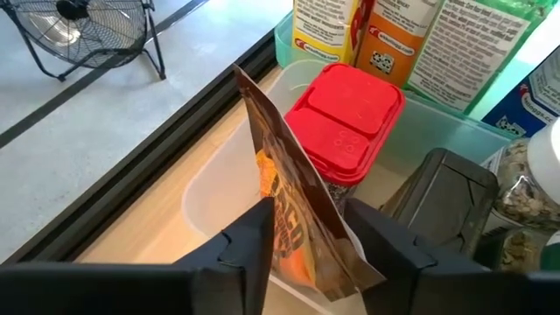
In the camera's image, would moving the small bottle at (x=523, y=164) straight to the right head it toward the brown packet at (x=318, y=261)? No.
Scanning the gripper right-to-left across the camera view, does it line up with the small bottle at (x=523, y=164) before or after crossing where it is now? Before.
